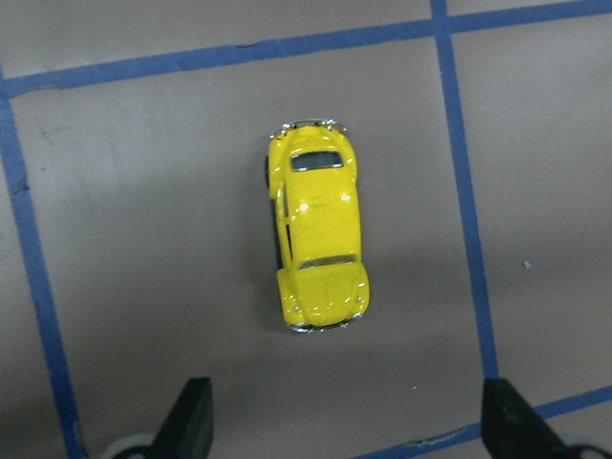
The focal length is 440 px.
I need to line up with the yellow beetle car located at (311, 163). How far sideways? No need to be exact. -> Left 1 centimeter.
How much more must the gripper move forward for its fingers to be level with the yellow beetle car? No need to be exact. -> About 7 centimeters.
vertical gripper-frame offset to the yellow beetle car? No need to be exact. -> Up 8 centimeters.
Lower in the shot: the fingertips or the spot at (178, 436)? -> In the shot, the spot at (178, 436) appears lower than the fingertips.
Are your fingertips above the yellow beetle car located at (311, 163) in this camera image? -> No.
